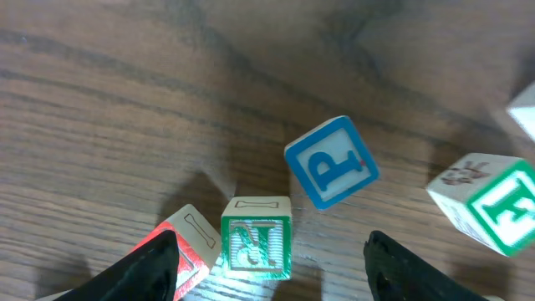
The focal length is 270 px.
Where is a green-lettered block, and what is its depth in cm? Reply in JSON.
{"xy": [257, 216], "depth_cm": 11.4}
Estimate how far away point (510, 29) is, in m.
0.132
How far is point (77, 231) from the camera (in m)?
0.151
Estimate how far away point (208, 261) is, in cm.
12.0
